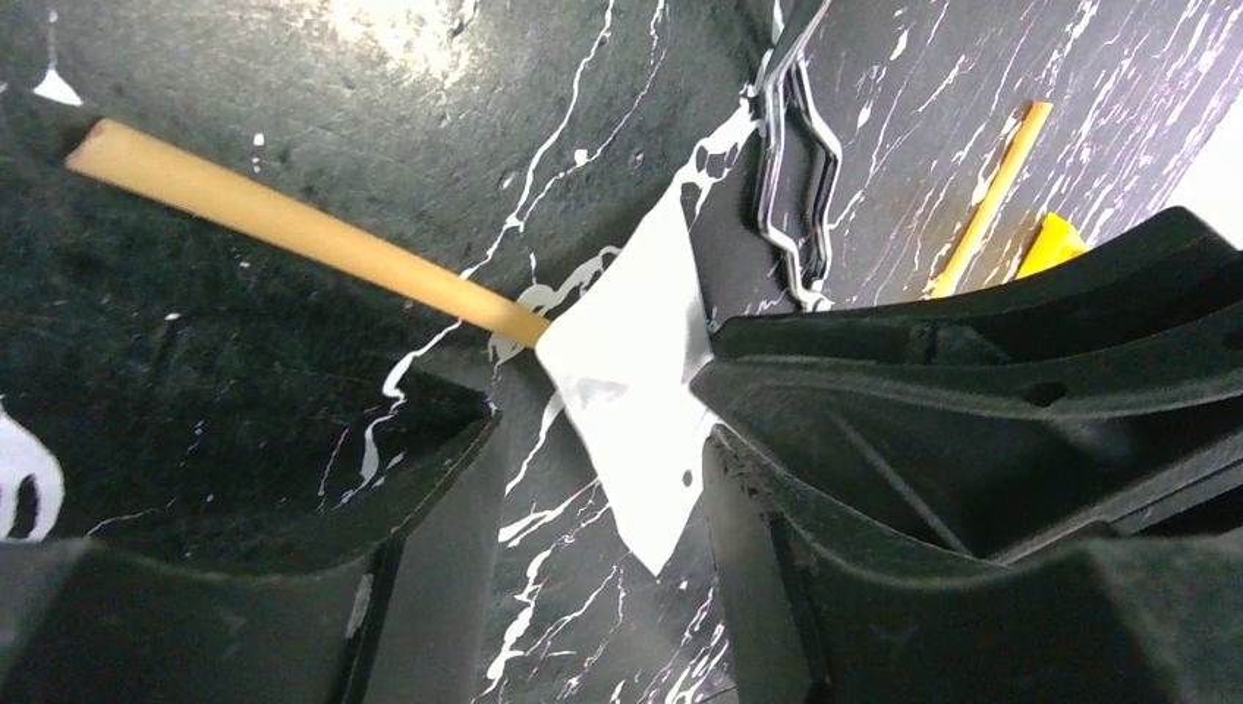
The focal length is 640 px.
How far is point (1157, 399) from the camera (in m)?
0.117
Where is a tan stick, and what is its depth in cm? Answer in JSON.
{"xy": [293, 228], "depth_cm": 9.7}
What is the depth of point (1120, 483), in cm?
12.7
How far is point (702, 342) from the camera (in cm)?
18.5
